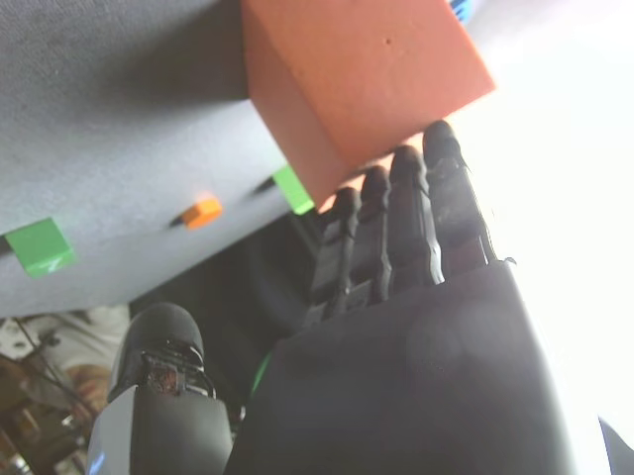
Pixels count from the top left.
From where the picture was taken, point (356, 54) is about 145mm away.
